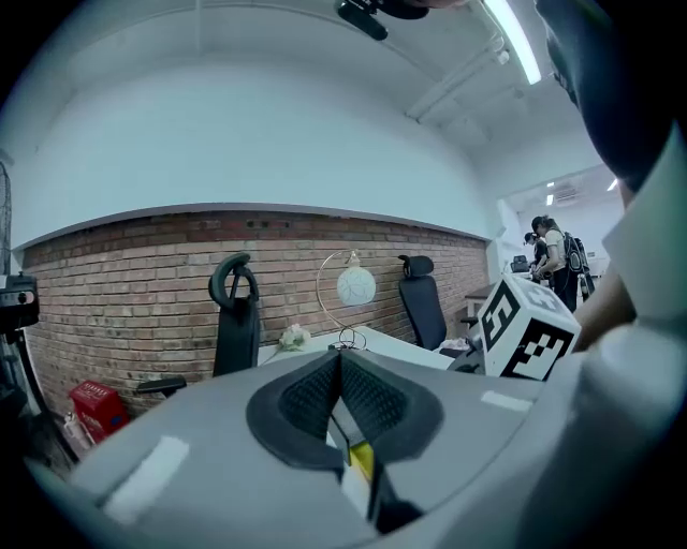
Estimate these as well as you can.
the spot at pixel (373,406) depth from viewpoint	74 millimeters
front-most of the spot at pixel (418,341), the spot at pixel (449,223)	the spot at pixel (418,341)
the spot at pixel (436,356) z distance from camera	546 millimeters
distance from camera to the spot at pixel (406,179)	1195 millimeters
